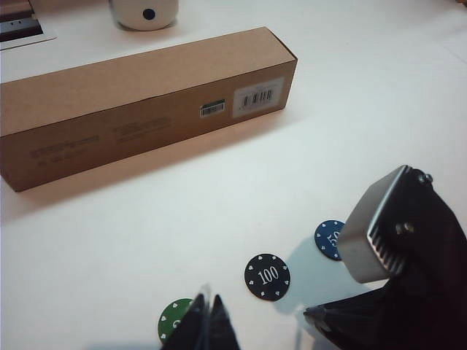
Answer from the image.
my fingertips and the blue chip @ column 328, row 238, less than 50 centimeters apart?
Yep
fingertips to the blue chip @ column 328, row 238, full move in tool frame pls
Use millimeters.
89 millimeters right, 118 millimeters down, 175 millimeters forward
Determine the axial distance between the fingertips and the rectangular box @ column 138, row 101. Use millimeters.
219 millimeters
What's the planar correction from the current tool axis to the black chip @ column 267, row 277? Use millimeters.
31 millimeters right, 130 millimeters down
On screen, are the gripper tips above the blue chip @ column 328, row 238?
Nope
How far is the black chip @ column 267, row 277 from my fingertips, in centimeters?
19 centimeters
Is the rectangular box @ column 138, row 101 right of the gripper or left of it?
Left
